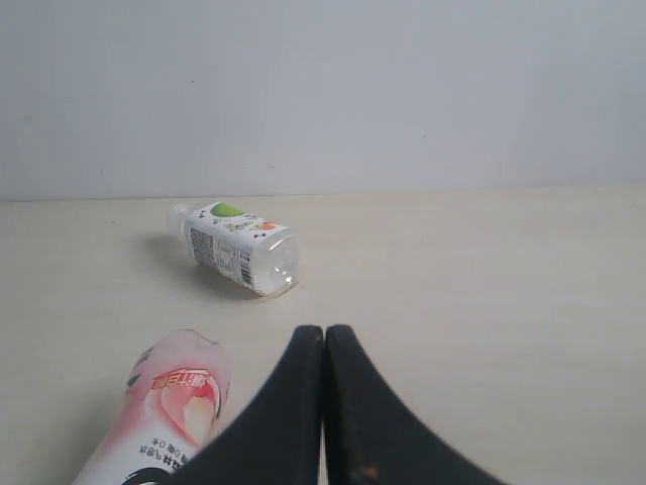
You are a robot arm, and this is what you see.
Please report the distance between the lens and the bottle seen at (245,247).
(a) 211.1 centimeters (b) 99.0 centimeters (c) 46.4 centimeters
c

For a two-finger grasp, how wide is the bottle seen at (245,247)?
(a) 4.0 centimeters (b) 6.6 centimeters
b

